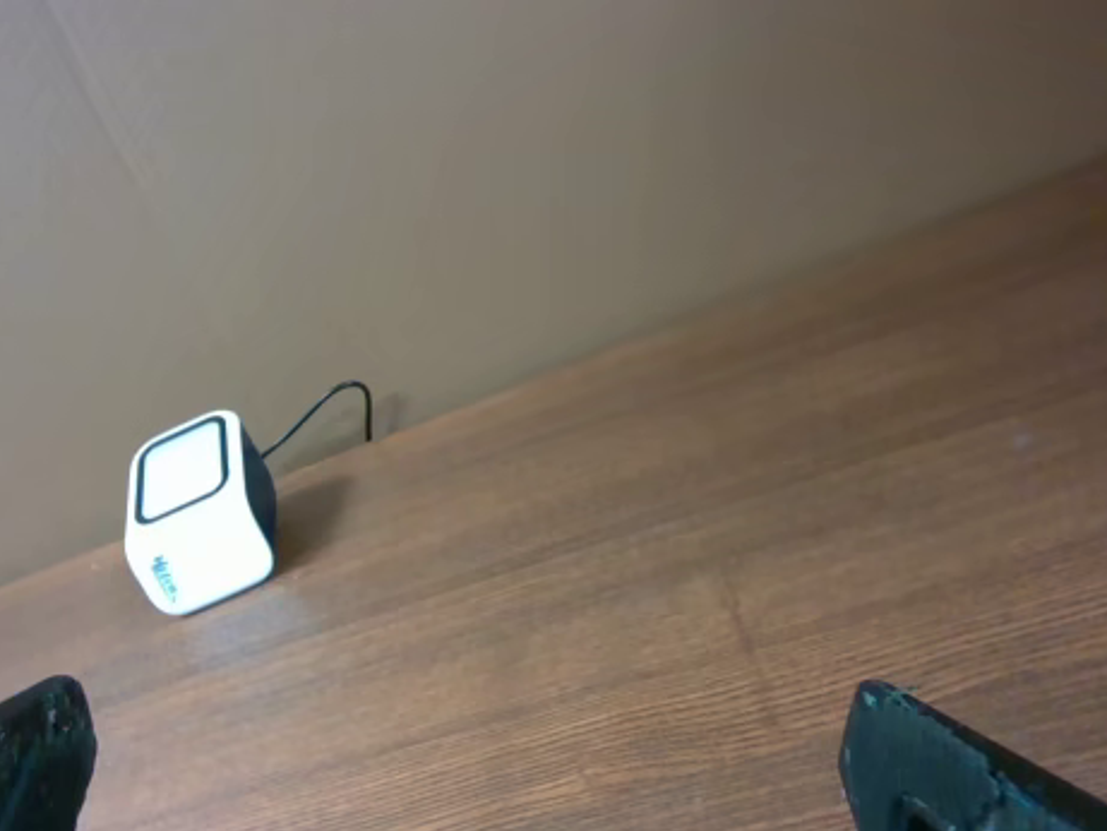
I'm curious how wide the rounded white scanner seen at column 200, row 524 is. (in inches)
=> 4.1
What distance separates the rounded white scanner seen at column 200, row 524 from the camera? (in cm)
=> 50.1
